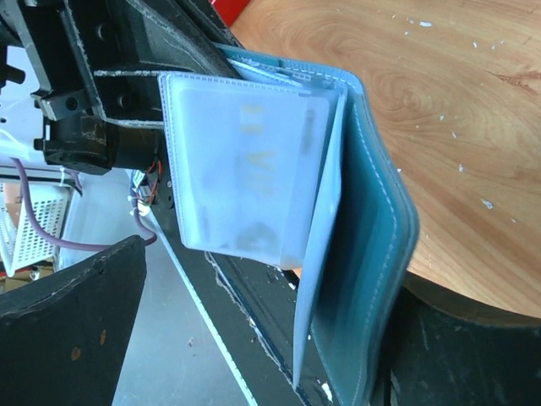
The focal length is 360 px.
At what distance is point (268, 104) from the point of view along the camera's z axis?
0.12 metres

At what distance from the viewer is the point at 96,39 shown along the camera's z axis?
0.490 ft

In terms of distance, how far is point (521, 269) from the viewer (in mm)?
199

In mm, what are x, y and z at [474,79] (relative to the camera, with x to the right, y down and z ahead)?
(122, -74, 219)

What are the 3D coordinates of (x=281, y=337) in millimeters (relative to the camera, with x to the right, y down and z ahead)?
(9, 120, 326)

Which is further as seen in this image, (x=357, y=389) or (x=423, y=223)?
(x=423, y=223)

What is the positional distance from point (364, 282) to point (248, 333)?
0.950 ft

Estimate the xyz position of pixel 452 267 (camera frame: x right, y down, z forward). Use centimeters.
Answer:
(11.1, 4.0, 22.5)

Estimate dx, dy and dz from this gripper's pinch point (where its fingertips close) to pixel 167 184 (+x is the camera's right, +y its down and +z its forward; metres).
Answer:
(-0.126, -0.041, 0.332)

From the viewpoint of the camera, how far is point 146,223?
1.731 feet

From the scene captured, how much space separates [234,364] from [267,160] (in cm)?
30.3

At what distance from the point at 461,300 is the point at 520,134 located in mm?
164

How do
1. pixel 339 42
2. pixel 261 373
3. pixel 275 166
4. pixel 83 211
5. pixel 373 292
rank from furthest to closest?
pixel 83 211 → pixel 261 373 → pixel 339 42 → pixel 275 166 → pixel 373 292

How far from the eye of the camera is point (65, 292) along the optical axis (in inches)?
3.54

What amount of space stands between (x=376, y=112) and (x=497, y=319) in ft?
0.73

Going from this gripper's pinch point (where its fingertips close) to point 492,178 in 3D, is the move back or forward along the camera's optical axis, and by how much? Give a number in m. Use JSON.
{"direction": "forward", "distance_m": 0.062}

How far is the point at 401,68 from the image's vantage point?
0.25 m

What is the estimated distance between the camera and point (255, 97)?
118 millimetres

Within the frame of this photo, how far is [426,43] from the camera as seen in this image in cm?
24.2

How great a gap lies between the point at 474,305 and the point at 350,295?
0.03m

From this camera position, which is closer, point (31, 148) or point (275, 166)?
point (275, 166)

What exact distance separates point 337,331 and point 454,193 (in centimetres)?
15.6

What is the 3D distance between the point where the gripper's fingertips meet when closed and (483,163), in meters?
0.15

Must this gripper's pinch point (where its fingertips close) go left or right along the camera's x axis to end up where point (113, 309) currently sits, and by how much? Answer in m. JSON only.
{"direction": "left", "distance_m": 0.039}

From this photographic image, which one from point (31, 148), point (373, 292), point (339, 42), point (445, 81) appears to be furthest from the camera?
point (31, 148)

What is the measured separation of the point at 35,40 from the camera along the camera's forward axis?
0.476 feet

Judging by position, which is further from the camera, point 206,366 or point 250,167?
point 206,366
